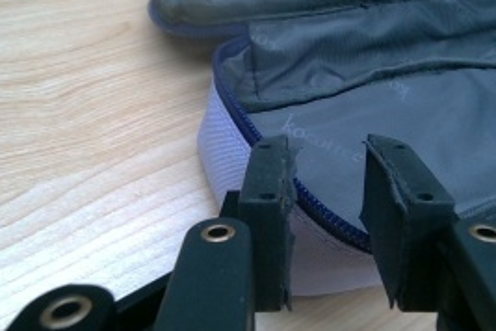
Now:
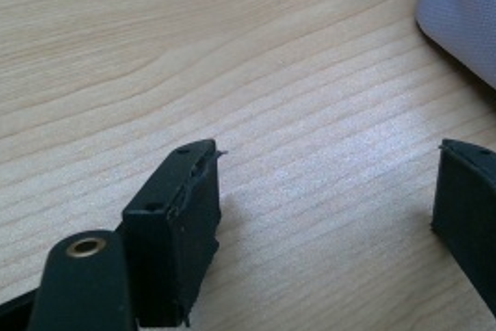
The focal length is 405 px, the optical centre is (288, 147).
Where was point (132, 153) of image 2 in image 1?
out of view
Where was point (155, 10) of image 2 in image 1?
[31, 144]
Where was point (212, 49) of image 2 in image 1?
[79, 182]
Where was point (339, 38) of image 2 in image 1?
[192, 170]
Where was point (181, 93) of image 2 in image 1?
[43, 225]
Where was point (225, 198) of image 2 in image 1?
hidden
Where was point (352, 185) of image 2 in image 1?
hidden
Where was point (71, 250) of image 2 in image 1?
on the gripper
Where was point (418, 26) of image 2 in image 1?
hidden
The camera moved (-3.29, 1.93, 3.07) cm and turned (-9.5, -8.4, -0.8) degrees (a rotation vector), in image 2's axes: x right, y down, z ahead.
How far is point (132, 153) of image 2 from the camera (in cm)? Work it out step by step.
In image 1: out of view, so can't triangulate
Estimated depth ≈ 11.9 cm
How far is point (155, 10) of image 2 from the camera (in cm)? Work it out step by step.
In image 1: (31, 144)
Lens distortion: small
With the camera's turn undone = (31, 144) rotated by (9.5, 8.4, 0.8) degrees = (105, 76)
Shift in y = 76 − 10 = 66 px
Pixels from centre = 76 − 147 = -71 px
Depth = (focal length × move down − pixels from centre × move ahead) / shift = (405 × 1.93 − (-71) × 3.07) / 66 = (781.65 − (-217.97)) / 66 = 999.62 / 66 = 15.1 cm
